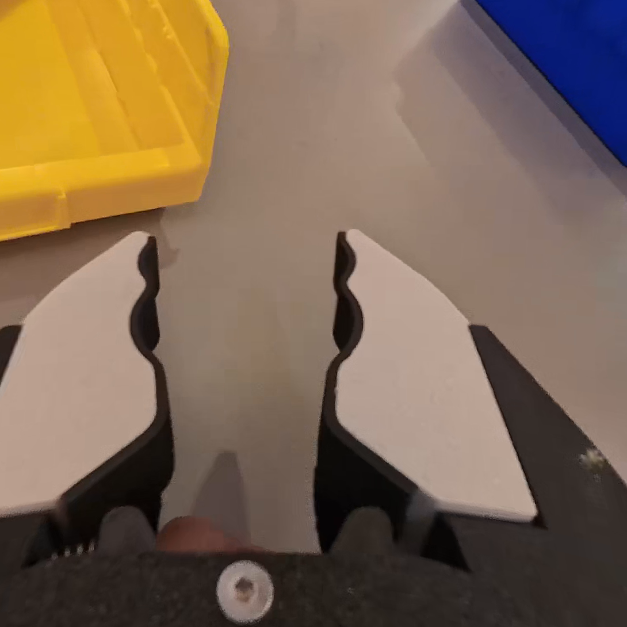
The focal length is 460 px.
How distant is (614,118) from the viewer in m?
0.42

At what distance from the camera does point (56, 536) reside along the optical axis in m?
0.06

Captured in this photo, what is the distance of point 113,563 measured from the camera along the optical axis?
52 mm

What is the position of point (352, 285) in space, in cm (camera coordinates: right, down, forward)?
(0.8, -0.7, 10.3)

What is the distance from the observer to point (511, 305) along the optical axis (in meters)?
0.30

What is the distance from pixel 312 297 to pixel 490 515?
0.19 metres

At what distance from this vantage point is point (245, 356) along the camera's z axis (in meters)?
0.22

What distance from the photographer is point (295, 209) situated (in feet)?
0.90

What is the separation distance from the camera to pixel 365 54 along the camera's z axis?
1.241 ft

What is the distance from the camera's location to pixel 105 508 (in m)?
0.07

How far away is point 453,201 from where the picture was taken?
0.33 metres

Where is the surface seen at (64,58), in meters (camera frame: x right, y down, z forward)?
(-0.157, -0.161, 0.257)

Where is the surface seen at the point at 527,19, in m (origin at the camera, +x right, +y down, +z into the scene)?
(0.204, -0.290, 0.458)
